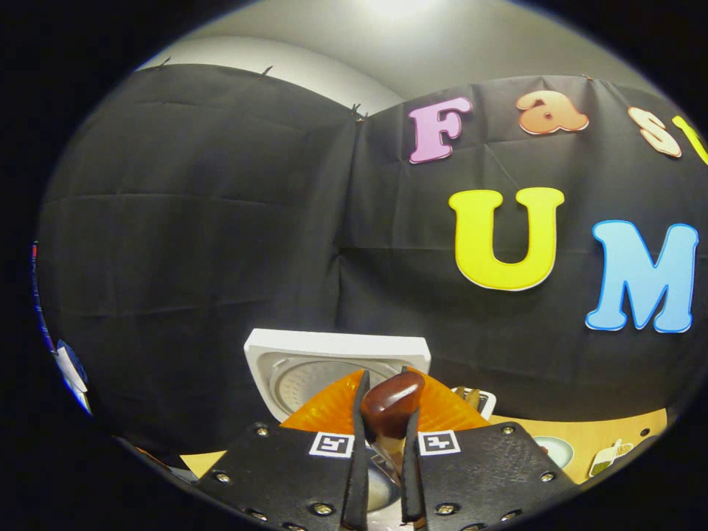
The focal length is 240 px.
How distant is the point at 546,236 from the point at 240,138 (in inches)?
43.14

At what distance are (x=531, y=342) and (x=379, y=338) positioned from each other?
0.463m

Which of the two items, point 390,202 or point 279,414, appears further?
point 390,202

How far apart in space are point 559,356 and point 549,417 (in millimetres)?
236

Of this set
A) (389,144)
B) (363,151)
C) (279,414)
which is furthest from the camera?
(363,151)

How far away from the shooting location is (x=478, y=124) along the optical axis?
570 mm

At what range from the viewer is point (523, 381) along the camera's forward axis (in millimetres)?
440

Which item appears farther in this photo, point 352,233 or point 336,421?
point 352,233

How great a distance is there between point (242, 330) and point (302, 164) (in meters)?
0.752

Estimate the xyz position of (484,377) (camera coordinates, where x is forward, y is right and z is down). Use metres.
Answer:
(0.526, 0.362, 0.364)

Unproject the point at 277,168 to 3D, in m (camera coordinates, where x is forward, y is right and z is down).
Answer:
(0.813, -0.306, -0.422)

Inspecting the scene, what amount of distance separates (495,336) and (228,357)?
34.80 inches

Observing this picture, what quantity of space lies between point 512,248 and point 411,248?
32.7 centimetres

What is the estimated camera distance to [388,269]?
2.682ft

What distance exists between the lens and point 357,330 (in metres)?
0.913

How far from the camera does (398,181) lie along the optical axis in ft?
2.662

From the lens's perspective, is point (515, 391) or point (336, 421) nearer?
point (336, 421)

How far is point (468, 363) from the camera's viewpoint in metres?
0.570

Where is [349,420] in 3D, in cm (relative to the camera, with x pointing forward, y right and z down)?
(8.3, -0.4, 7.7)

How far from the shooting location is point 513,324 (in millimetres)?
491

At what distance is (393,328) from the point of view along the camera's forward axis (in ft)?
2.575

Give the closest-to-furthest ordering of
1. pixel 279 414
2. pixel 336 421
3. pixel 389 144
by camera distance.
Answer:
pixel 336 421, pixel 279 414, pixel 389 144

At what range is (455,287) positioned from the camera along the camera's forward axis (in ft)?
2.062
